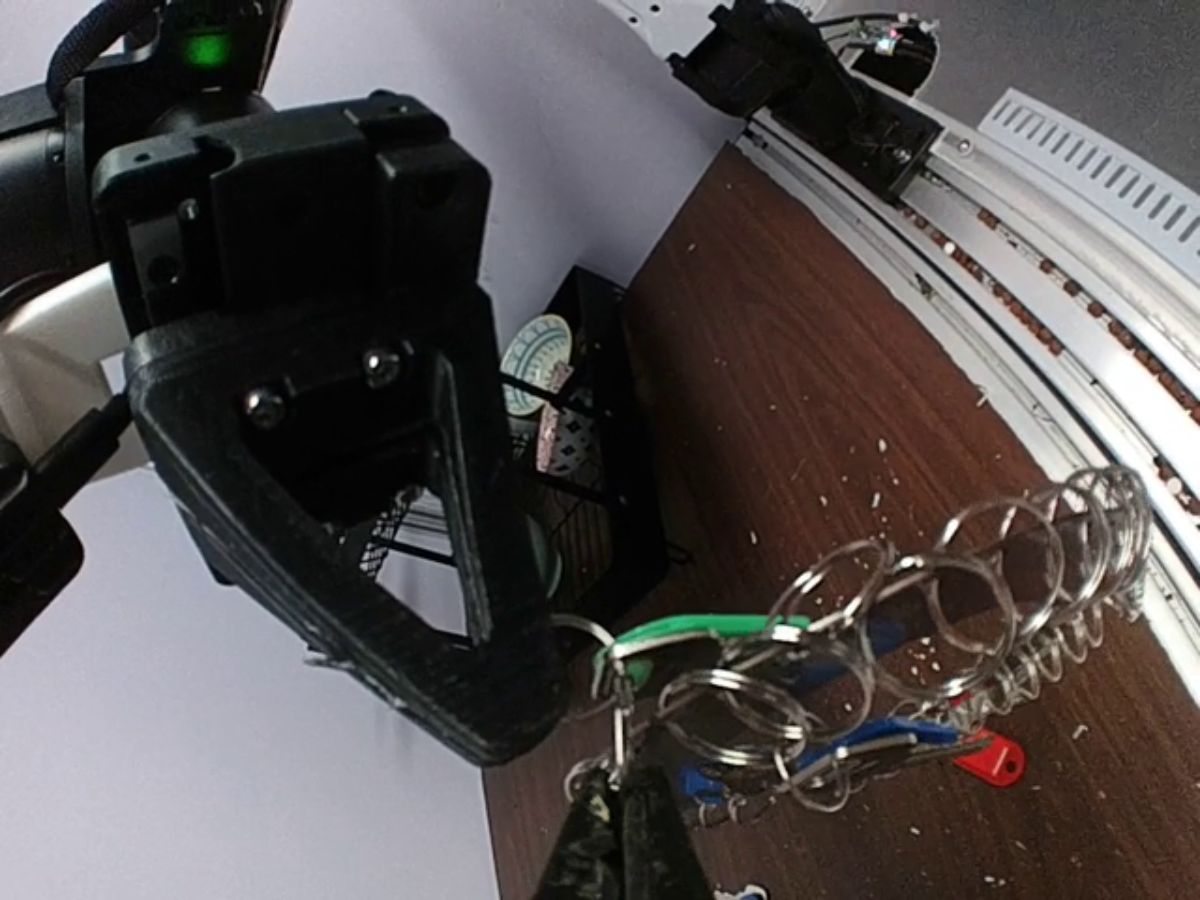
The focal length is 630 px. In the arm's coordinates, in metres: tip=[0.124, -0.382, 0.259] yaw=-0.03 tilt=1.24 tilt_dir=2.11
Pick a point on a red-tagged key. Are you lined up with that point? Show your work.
Red-tagged key: pixel (998, 764)
Spot straight below the gripper: (1094, 727)
Offset right in the image ≈ -0.050 m
Offset up in the image ≈ -0.008 m
Image right, in the arm's axes = (cos(yaw), sin(yaw)) = (cos(-0.03), sin(-0.03)) = (1.000, -0.030)
Image up, in the arm's axes = (-sin(yaw), cos(yaw)) = (0.030, 1.000)
Move = offset right * image right + offset up * image up = -0.050 * (1.000, -0.030) + (-0.008) * (0.030, 1.000) = (-0.050, -0.007) m
Target = tip + move = (0.124, -0.382) + (-0.050, -0.007) = (0.074, -0.389) m
Distance to move = sqrt((-0.050)^2 + (-0.007)^2) = 0.050 m
Lined up (within 0.02 m)? 0.050 >= 0.02, so no
